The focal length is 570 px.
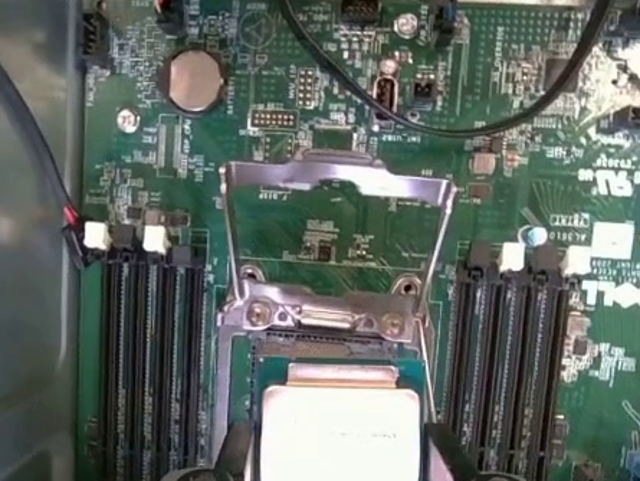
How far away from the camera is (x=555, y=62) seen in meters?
0.195

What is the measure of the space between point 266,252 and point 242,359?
40 millimetres

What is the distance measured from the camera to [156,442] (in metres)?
0.202

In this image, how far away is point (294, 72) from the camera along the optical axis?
0.199 metres

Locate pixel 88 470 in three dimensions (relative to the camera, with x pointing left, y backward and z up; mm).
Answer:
(89, -208, -88)

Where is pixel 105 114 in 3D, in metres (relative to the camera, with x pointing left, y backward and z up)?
(0.077, -0.203, 0.045)

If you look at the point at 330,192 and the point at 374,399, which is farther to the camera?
the point at 330,192

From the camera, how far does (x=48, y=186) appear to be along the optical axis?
186mm

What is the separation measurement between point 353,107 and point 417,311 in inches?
2.88

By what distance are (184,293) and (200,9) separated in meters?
0.100

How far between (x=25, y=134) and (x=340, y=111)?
4.01 inches

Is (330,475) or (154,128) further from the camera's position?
(154,128)

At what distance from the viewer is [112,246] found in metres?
0.192

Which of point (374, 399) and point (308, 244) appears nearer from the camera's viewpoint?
point (374, 399)

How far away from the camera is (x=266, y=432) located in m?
0.137

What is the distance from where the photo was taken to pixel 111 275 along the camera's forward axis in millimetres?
199

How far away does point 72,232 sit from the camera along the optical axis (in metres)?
0.190

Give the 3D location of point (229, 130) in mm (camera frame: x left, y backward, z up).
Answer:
(32, -201, 39)

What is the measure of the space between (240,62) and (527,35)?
9.7cm

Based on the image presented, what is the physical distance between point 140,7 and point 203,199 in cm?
7.0

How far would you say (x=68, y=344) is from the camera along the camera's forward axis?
202mm
